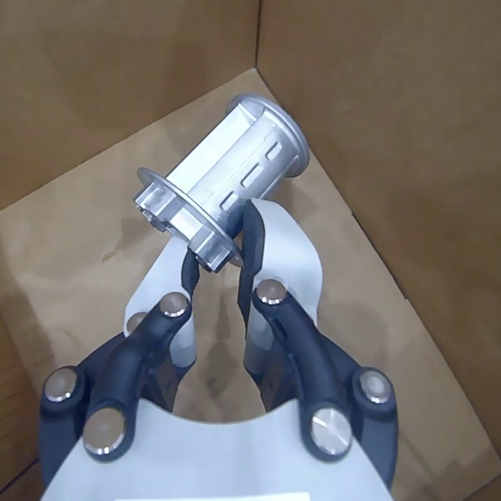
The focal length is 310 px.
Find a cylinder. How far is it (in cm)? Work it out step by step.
Pixel: (258, 144)
Opposite edges: (174, 234), (278, 106)
Size in the image = sqrt((278 - 174)^2 + (234 - 106)^2) = 165 px
True size: about 6.5 cm
Depth = focal length * true size / size in the image = 310 * 6.5 / 165 = 12.2 cm
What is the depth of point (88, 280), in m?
0.180
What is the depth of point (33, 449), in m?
0.140
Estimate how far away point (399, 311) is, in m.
0.169
